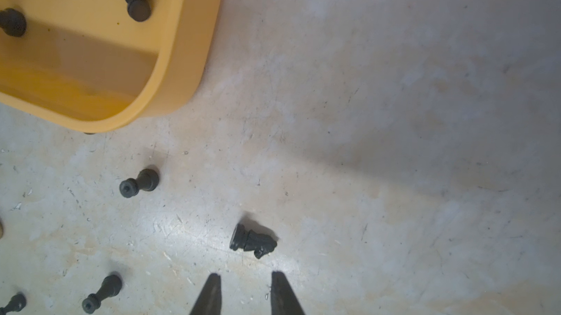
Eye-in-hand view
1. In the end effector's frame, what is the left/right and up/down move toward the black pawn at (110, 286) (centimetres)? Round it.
Left 12 centimetres, then down 10 centimetres.
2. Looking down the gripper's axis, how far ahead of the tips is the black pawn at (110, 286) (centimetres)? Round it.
6 centimetres.
